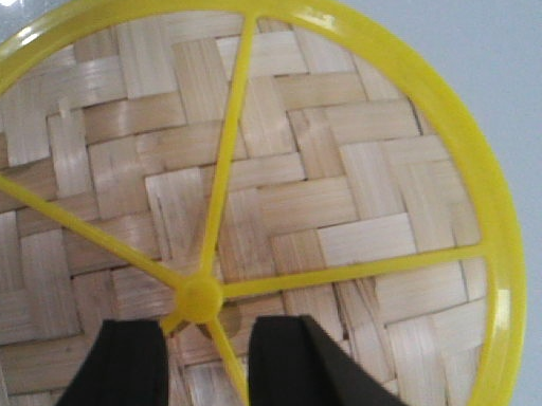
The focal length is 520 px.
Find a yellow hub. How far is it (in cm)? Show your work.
Position in the image: (199, 297)
Edge pixels: (199, 275), (199, 323)
Size in the image = 323 - 275 = 48 px
Actual size ≈ 1.4 cm
Distance = focal length · actual size / size in the image = 520 · 1.4 / 48 = 15.2 cm
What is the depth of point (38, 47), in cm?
18.1
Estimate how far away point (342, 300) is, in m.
0.164
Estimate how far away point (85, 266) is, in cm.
16.4
